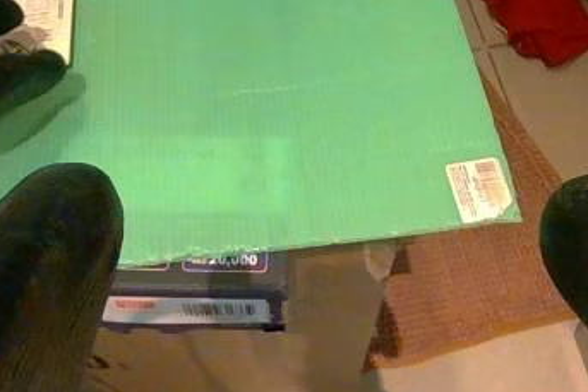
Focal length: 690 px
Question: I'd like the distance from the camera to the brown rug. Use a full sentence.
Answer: From where the picture was taken, the brown rug is about 85.9 cm away.

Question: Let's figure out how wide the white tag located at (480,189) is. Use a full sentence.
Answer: The true width of the white tag located at (480,189) is 2.3 cm.

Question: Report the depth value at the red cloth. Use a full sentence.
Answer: In camera coordinates, the red cloth has a depth of 98.3 cm.

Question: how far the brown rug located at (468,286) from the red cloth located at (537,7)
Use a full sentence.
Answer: The 3D distance between the brown rug located at (468,286) and the red cloth located at (537,7) comes to 41.7 cm.

